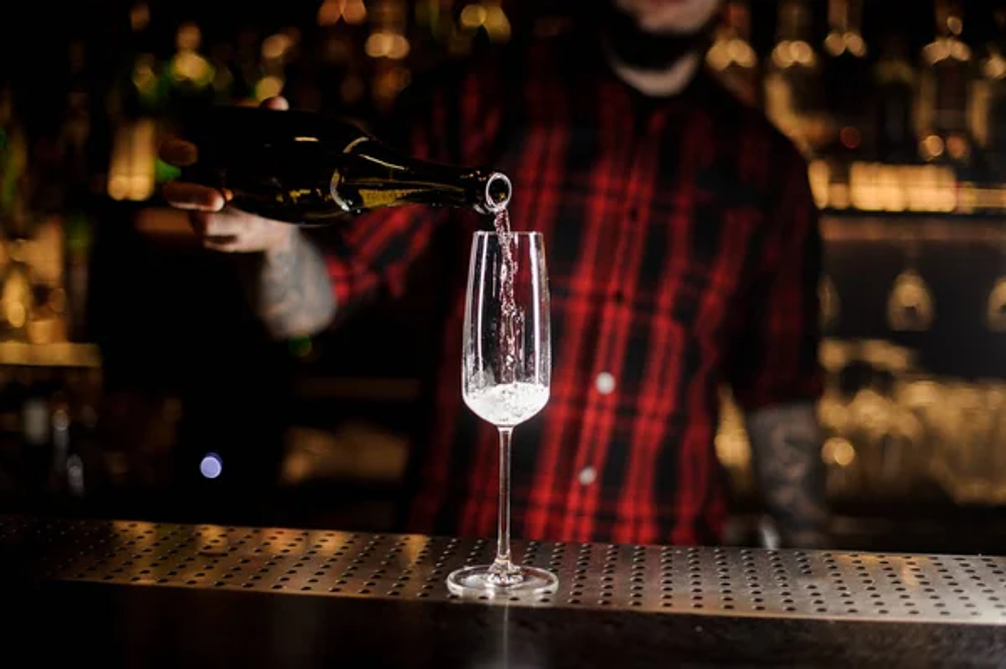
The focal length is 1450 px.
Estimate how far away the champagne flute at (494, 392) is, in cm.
126.4
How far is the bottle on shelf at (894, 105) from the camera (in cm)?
343.8
